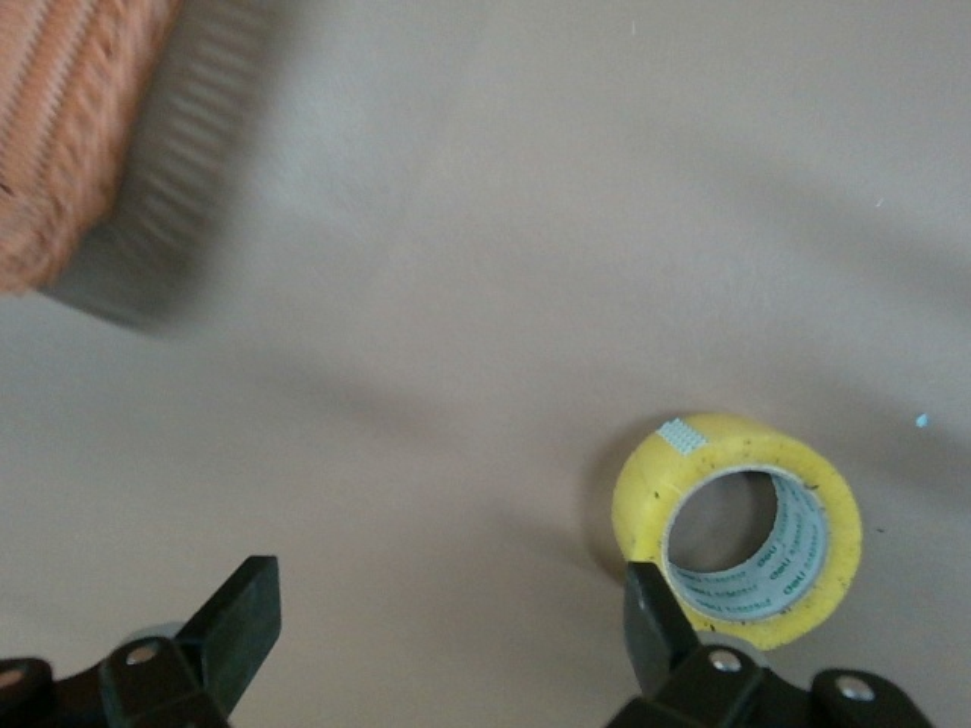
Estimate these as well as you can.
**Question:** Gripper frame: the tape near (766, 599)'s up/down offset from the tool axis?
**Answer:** 0.067 m down

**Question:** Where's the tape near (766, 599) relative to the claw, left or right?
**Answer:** Right

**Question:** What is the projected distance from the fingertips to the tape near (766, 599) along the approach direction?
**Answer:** 0.130 m

